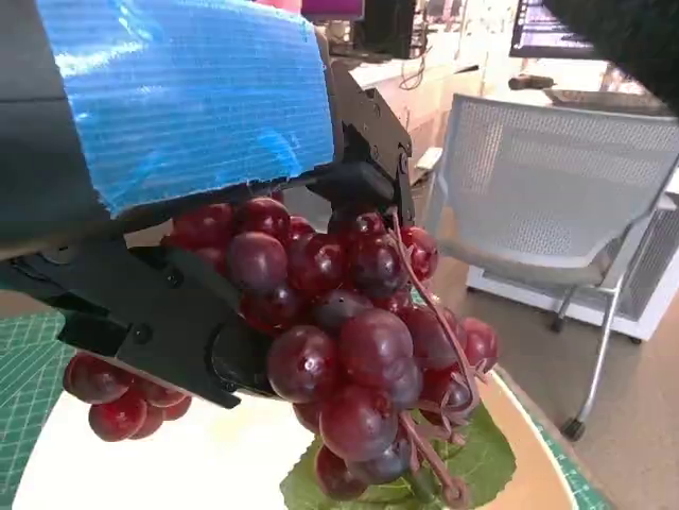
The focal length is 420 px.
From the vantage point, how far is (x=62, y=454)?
190 millimetres

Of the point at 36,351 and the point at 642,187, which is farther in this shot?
the point at 642,187

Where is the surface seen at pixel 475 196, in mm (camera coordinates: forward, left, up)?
(1087, -361, 161)

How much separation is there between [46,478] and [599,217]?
1.18m

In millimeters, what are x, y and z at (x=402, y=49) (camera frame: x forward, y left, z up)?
(2020, -316, 1015)

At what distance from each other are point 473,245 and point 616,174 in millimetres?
377

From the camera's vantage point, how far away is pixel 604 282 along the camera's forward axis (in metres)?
1.16

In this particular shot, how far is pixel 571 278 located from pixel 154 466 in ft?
3.89

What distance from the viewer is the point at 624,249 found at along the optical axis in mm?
1081

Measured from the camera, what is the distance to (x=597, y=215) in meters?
1.04

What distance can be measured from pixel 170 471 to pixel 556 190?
1.05 m

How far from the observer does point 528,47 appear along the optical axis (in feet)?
3.92

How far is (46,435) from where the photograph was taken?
0.19 meters

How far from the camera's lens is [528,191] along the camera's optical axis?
3.417ft

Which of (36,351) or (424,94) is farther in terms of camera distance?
(424,94)

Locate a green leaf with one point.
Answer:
(467, 468)

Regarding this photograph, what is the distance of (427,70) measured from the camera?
2.32 meters

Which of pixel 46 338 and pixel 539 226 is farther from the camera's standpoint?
pixel 539 226
